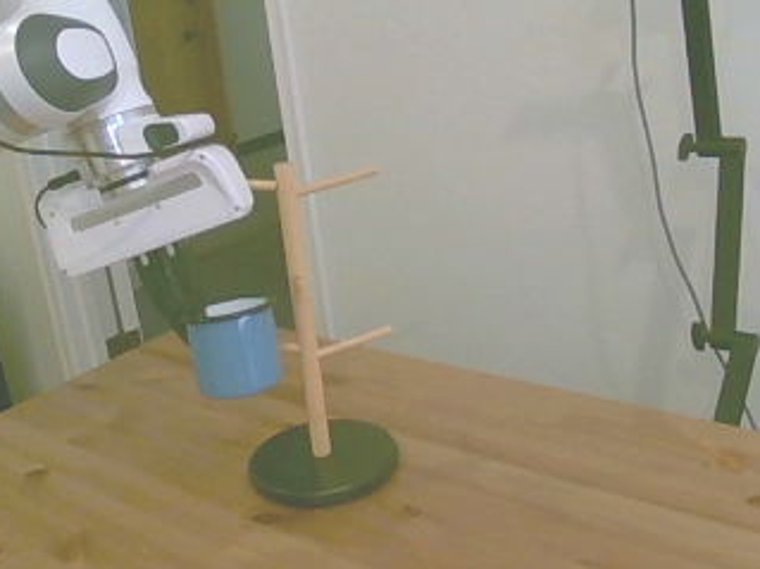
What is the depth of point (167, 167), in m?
0.84
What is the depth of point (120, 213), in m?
0.87
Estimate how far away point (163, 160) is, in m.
0.84
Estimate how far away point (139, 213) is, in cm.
86.5
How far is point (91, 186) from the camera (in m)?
0.87
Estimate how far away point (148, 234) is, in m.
0.87
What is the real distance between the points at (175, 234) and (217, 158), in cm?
8.5
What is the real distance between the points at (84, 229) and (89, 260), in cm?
3.0
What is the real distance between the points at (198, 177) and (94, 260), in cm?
13.4
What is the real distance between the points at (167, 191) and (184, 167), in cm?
3.0
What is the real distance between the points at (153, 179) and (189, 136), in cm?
6.0
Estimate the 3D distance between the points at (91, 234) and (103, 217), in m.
0.02
